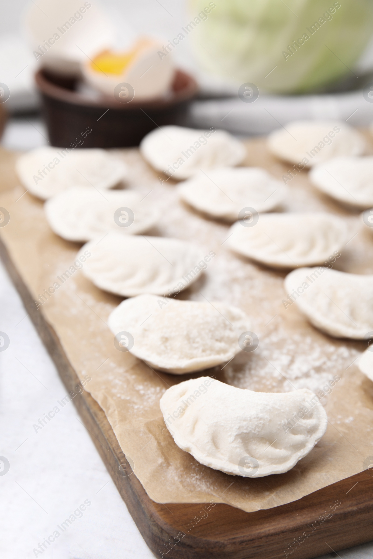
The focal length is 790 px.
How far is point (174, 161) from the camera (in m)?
0.531
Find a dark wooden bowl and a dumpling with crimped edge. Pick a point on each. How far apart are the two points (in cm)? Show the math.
Dark wooden bowl: at (108, 113), depth ≈ 54.8 cm
Dumpling with crimped edge: at (243, 425), depth ≈ 35.7 cm
Gap across the image ≈ 19.8 cm
Depth gap = 54.8 - 35.7 = 19.1 cm
Total distance = sqrt(gap across the image^2 + depth gap^2) = sqrt(19.8^2 + 19.1^2) = 27.5 cm
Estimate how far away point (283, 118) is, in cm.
61.2
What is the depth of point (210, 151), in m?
0.539
